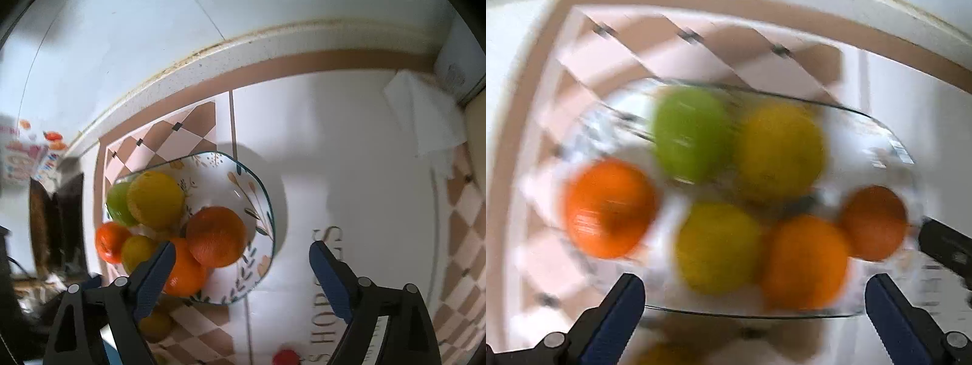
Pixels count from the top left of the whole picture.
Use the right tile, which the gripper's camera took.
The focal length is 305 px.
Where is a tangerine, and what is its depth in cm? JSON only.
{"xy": [608, 208], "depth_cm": 15.7}
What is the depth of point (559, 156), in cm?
20.7
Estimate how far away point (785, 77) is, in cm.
25.0
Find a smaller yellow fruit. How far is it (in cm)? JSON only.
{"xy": [717, 248], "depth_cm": 16.7}
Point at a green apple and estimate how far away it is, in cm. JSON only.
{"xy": [690, 134], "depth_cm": 17.1}
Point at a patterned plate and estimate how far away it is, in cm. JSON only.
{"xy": [880, 137], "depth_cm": 23.0}
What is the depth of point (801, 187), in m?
0.184
